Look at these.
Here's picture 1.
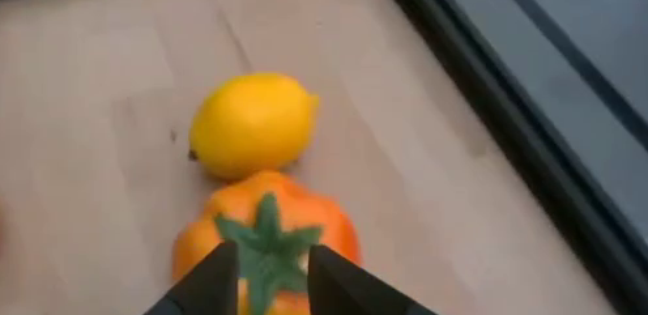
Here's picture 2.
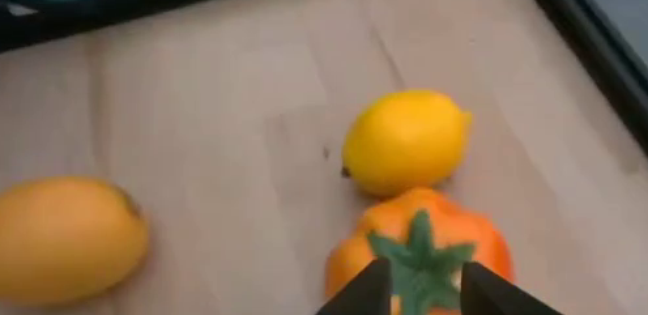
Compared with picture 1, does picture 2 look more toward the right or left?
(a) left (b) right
(a)
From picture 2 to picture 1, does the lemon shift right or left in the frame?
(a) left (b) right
(a)
